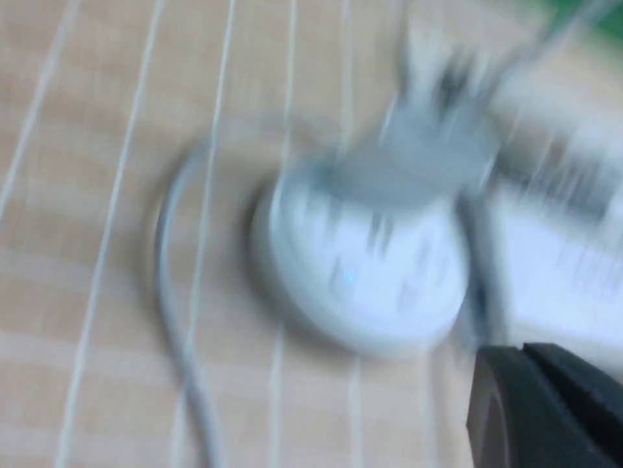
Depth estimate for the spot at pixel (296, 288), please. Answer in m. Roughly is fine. 0.31m
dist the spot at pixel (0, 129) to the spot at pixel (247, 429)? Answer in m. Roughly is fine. 0.19m
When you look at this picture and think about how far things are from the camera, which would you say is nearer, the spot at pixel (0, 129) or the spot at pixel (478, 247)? the spot at pixel (0, 129)
